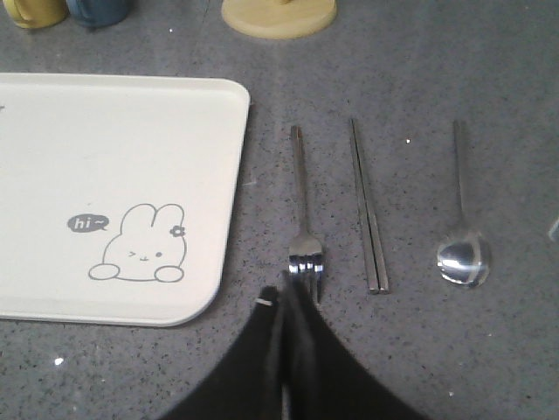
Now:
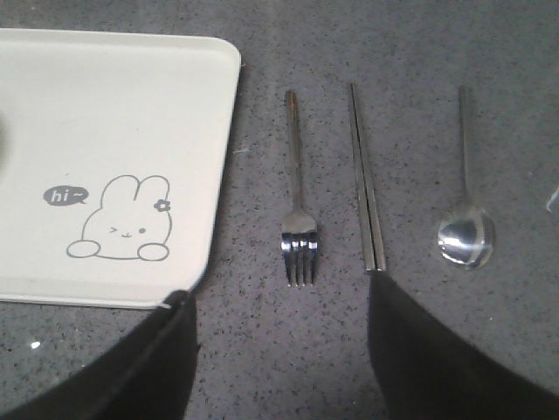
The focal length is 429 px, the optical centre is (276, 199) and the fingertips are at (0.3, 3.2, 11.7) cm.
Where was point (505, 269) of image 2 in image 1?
[502, 288]
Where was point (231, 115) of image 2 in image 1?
[240, 148]
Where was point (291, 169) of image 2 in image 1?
[297, 197]
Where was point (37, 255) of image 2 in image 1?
[61, 277]
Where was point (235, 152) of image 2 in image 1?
[245, 182]
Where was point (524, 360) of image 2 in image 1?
[523, 374]
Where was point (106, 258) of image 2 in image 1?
[125, 280]
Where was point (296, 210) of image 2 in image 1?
[302, 234]
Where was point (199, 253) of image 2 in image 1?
[212, 274]
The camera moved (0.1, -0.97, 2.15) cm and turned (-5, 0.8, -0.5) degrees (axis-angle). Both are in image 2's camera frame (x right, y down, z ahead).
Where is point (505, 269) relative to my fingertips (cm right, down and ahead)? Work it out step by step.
Match in image 1: (502, 288)
Lens distortion: small
With the camera's turn undone = (502, 288) rotated by (5, -0.8, 0.5) degrees = (491, 251)
Shift in y = 251 − 269 = -18 px
Pixels from centre = 251 − 199 = 52 px
Depth = (focal length × move down − pixels from centre × move ahead) ÷ shift = (429 × (-0.97) − 52 × 2.15) ÷ (-18) = (-416.13 − 111.8) ÷ (-18) = -527.93 ÷ (-18) = 29.3 cm
Right of the camera ≈ 15.4 cm
Down from the camera ≈ 4.7 cm
Offset = (right, down, depth) − fingertips = (15.4, 4.7, 29.3) − (0.3, 3.2, 11.7) = (15.1, 1.5, 17.6) cm
If I closed now, would that point be between the fingertips? no
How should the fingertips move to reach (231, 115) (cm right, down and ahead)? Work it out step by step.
Match in image 1: (240, 148)
Lens distortion: small
With the camera's turn undone = (240, 148) rotated by (5, -0.8, 0.5) degrees = (234, 109)
Shift in y = 109 − 115 = -6 px, too small to triangulate
Depth ≈ 35.3 cm
Right of the camera = (x − centre x) × depth ÷ focal length = (231 − 276) × 35.3 ÷ 429 = -3.7 cm
Down from the camera = (y − centre y) × depth ÷ focal length = (115 − 199) × 35.3 ÷ 429 = -6.9 cm
Offset = (right, down, depth) − fingertips = (-3.7, -6.9, 35.3) − (0.3, 3.2, 11.7) = (-4.0, -10.1, 23.6) cm
If I closed now, would that point be between the fingertips? no
